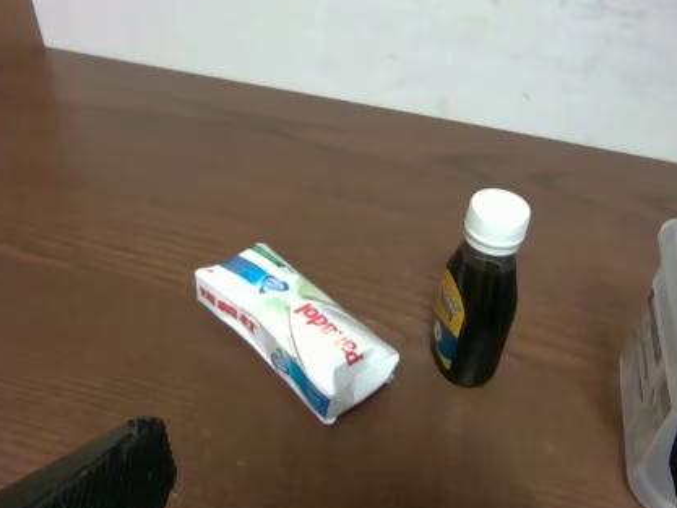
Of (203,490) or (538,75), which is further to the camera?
(538,75)

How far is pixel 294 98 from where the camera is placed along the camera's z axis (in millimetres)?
613

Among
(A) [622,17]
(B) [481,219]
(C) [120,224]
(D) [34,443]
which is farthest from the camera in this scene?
(A) [622,17]

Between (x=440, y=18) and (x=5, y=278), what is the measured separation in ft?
1.445

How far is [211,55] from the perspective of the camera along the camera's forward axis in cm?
63.6

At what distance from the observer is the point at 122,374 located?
11.86 inches

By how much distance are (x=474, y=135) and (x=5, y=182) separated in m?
0.428

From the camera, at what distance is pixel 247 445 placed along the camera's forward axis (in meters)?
0.267

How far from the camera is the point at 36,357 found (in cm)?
30.9

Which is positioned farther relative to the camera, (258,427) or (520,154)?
(520,154)

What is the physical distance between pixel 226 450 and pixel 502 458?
0.451 feet

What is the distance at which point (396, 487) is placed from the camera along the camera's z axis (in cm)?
24.8

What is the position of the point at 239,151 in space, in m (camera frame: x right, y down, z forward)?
(-0.090, -0.095, 0.504)

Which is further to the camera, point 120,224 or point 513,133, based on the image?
point 513,133

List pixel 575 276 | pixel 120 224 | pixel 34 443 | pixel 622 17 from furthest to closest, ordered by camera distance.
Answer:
1. pixel 622 17
2. pixel 120 224
3. pixel 575 276
4. pixel 34 443

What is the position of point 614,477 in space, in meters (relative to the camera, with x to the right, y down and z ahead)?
(0.140, 0.114, 0.250)

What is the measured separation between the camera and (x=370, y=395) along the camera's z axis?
0.951 ft

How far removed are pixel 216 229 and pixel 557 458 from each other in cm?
28.0

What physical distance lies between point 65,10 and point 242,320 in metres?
0.549

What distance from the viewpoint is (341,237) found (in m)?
0.406

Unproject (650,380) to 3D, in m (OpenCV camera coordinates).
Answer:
(0.150, 0.061, 0.236)

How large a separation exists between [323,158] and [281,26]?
7.39 inches

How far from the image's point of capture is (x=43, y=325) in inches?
12.94
